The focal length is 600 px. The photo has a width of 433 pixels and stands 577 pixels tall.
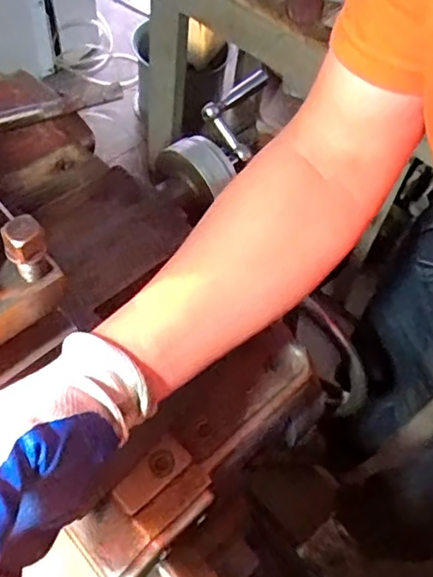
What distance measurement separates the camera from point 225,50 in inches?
70.40

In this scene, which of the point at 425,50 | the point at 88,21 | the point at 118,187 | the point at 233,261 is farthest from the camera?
the point at 88,21

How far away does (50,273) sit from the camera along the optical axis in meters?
0.33

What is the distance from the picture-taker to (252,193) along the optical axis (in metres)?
0.39

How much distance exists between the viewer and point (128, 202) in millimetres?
573

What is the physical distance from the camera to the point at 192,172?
59.9cm

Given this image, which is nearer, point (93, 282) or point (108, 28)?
point (93, 282)

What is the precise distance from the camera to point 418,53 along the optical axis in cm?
30.7

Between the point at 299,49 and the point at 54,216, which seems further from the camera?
the point at 299,49

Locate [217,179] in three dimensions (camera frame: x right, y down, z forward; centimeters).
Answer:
(0.1, -11.0, 59.8)

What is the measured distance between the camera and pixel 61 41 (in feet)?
6.36

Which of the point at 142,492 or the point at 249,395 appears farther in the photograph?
the point at 249,395

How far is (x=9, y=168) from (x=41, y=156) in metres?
0.04

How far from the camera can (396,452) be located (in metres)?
1.16

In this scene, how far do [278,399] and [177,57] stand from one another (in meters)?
1.22

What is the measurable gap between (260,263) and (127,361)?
105 mm

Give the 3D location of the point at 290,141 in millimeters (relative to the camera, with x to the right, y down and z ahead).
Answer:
(49, -98, 395)

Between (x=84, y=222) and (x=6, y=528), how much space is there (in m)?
0.35

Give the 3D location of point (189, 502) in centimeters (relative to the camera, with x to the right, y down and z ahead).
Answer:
(-2.0, 15.8, 45.6)

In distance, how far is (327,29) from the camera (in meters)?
1.18

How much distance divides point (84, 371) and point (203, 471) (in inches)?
7.64

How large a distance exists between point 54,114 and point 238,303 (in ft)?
1.33

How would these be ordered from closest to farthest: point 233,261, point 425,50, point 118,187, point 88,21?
point 425,50
point 233,261
point 118,187
point 88,21
